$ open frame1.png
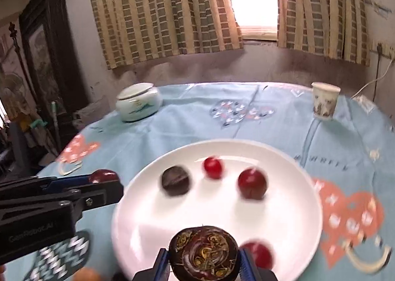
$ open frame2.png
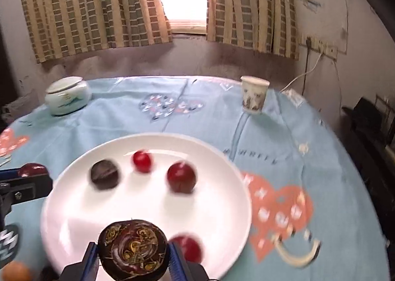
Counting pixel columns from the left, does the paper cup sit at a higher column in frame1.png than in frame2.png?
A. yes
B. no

A

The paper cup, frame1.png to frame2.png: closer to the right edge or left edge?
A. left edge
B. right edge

A

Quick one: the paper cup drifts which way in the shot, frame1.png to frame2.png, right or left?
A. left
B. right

A

